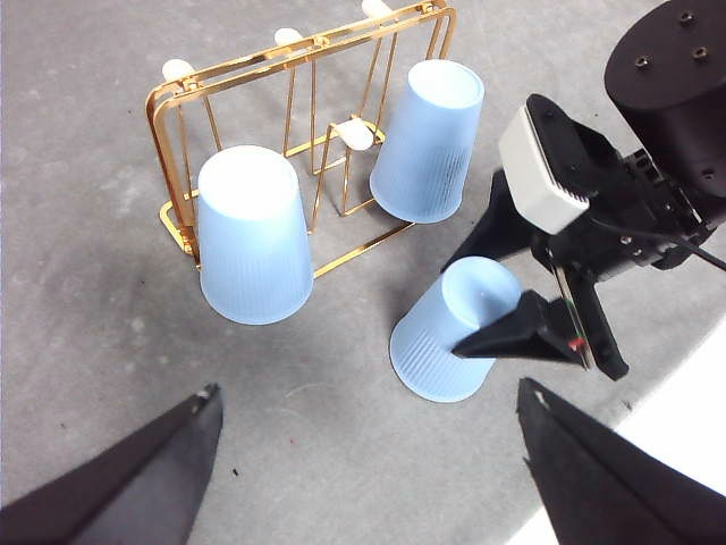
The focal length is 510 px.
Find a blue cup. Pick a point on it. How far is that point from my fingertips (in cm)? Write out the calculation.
Where the fingertips would meet: pixel (375, 397), depth ≈ 12.3 cm
Blue cup: pixel (422, 165), depth ≈ 39.8 cm
Ahead = object depth - fingertip depth = 39.8 - 12.3 = 27.5 cm
Right of the fingertips ≈ 3.8 cm
Down from the fingertips ≈ -11.3 cm
Straight-line distance = sqrt(ahead^2 + right^2 + down^2) = sqrt(27.5^2 + 3.8^2 + (-11.3)^2) = 30.0 cm
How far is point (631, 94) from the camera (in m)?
0.212
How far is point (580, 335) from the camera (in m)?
0.270
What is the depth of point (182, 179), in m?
0.472
